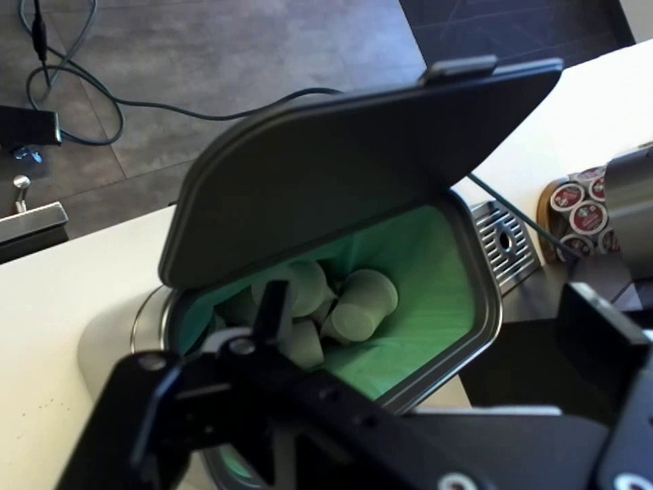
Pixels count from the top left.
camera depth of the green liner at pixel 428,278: 39.0cm
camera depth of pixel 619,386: 12.5cm
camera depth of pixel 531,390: 54.7cm
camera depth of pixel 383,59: 195.5cm
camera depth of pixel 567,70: 94.3cm
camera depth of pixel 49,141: 110.8cm
